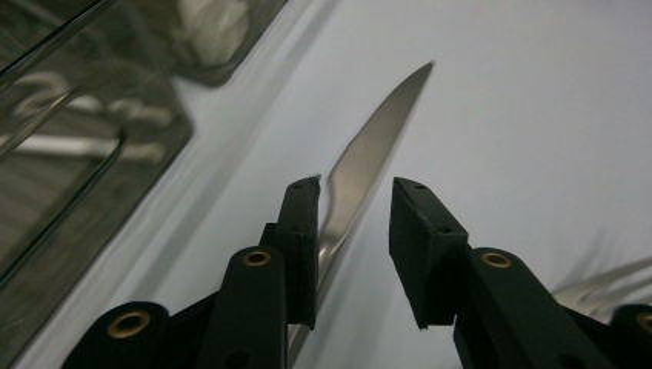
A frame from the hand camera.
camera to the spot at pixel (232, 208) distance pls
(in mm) 153 millimetres or so.
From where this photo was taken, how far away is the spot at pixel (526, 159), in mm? Approximately 164 millimetres.
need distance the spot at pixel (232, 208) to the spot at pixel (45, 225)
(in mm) 67 millimetres
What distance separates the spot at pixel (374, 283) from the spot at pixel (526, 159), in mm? My estimate is 100 millimetres.
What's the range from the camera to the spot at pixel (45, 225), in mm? Estimated at 115 millimetres.
